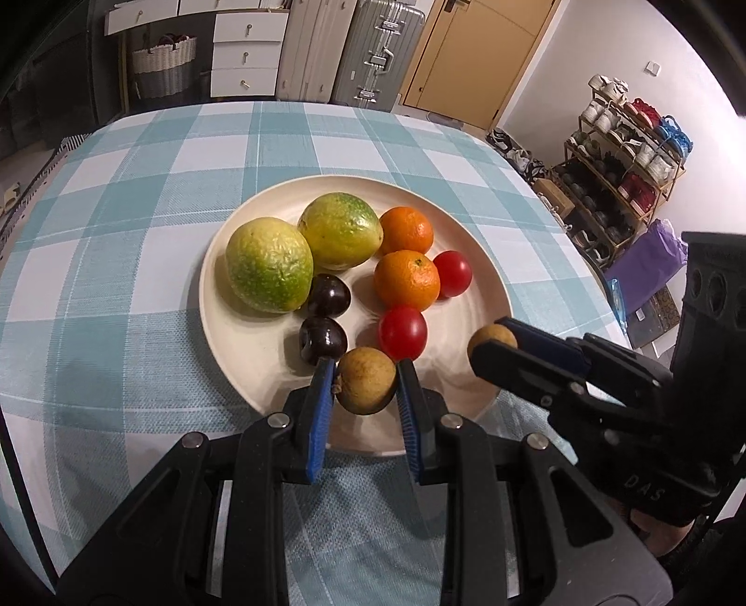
Q: Could you tell me the width of the small brown longan? Report lengths in cm.
A: 2.4
Q: Which is the closer of the two, the cream plate or the small brown longan?
A: small brown longan
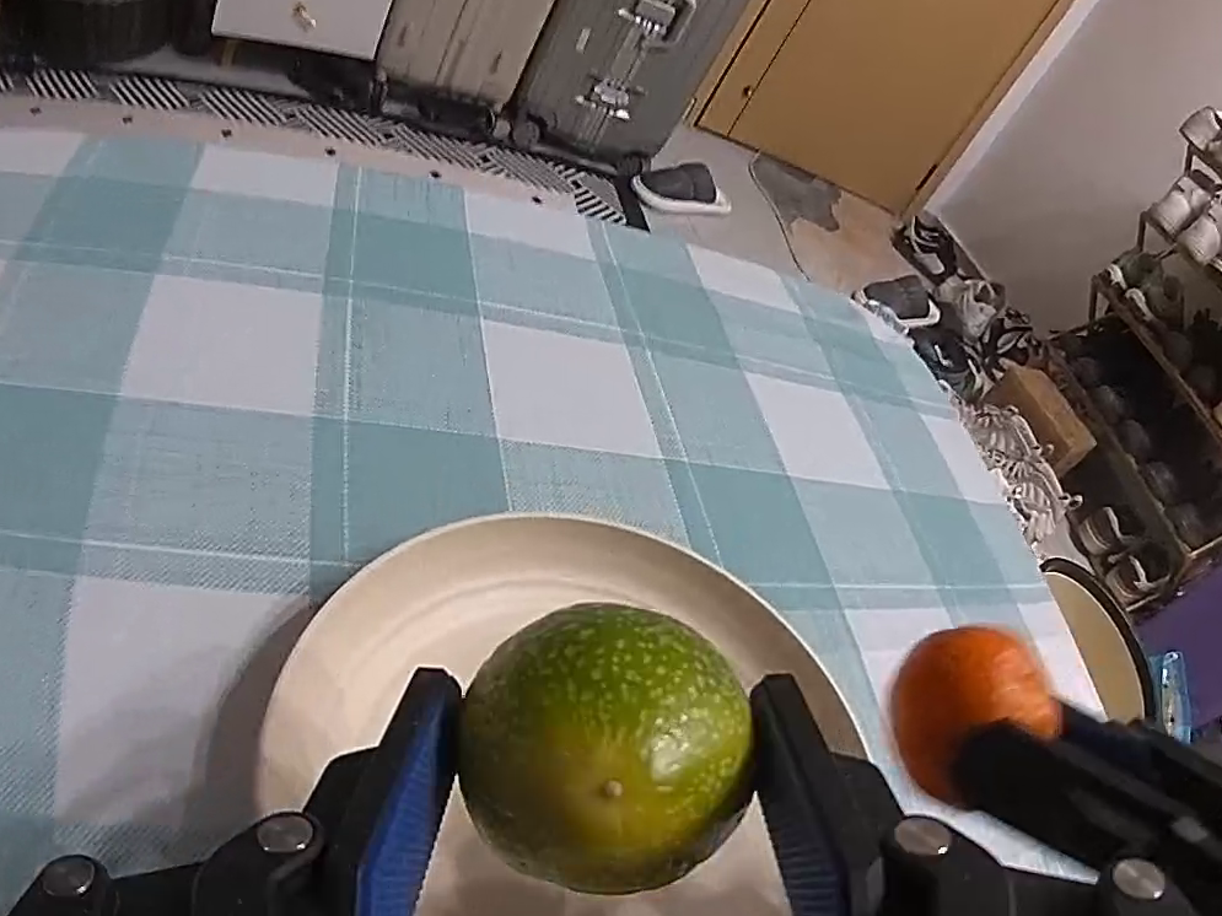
Q: Could you tell me the width of the speckled green fruit? Report lengths in cm.
A: 4.3
Q: Which is the closer of the two, the cream plate or the speckled green fruit?
A: speckled green fruit
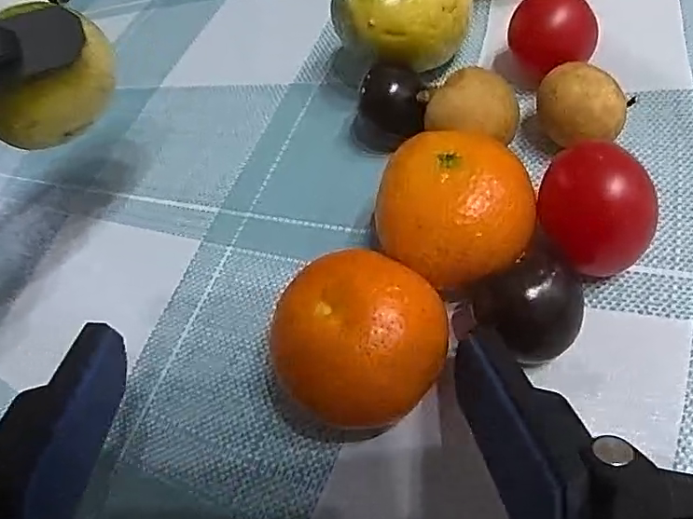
Q: Could you tell me the width of the orange? Report lengths in cm.
A: 3.7
